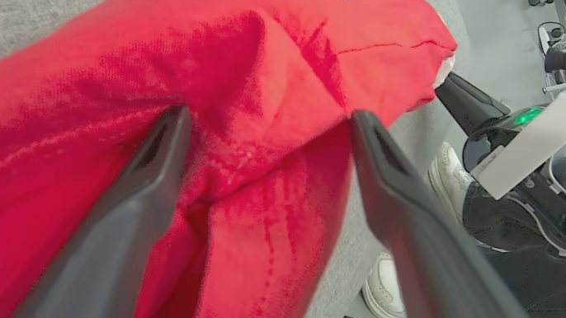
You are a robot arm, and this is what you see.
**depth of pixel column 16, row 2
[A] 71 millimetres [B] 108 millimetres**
[B] 108 millimetres

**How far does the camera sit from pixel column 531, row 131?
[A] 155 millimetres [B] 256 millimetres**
[B] 256 millimetres

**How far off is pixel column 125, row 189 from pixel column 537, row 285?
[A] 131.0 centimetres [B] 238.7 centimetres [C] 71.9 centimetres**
[C] 71.9 centimetres

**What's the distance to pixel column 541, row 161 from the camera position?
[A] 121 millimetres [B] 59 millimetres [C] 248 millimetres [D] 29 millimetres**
[C] 248 millimetres

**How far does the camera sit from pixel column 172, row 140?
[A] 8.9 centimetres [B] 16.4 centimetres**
[A] 8.9 centimetres

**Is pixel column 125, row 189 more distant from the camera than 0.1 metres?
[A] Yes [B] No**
[B] No

